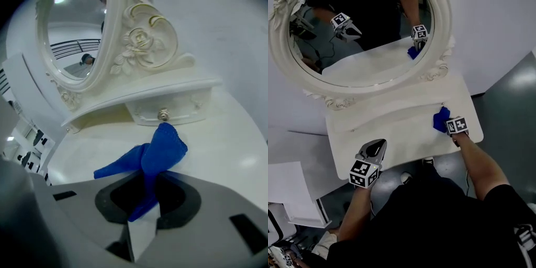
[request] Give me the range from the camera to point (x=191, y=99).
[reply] ~101 millimeters
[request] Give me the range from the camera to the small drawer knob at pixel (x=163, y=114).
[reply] ~134 millimeters
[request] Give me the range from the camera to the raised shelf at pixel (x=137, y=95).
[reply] ~120 millimeters
